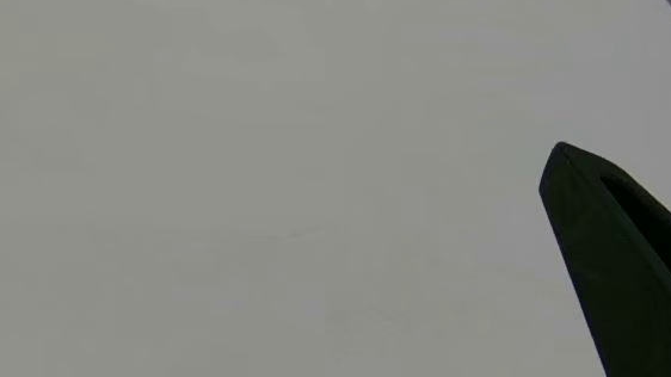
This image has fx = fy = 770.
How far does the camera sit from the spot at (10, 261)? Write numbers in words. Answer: twenty-nine centimetres
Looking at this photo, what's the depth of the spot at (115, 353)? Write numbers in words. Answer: twenty-eight centimetres
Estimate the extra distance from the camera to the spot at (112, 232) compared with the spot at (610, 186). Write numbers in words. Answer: nineteen centimetres
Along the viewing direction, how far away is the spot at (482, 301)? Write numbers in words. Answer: thirty-three centimetres
